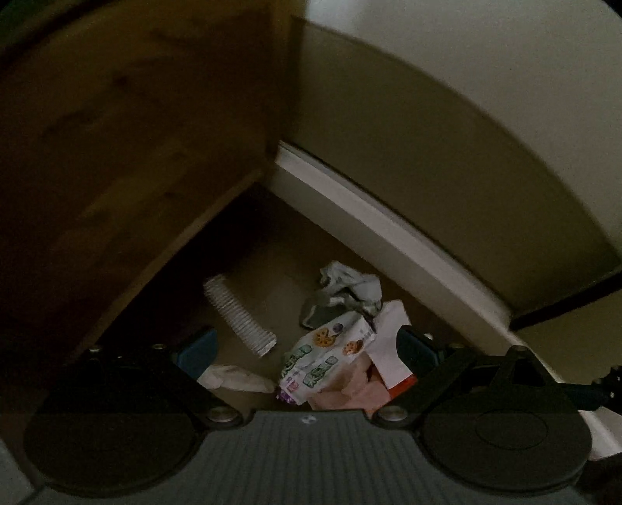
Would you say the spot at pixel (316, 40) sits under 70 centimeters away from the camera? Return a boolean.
True

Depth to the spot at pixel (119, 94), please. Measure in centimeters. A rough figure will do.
~16 centimeters

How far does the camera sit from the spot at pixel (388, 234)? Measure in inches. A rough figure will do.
~18 inches

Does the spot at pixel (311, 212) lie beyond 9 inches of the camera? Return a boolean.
True

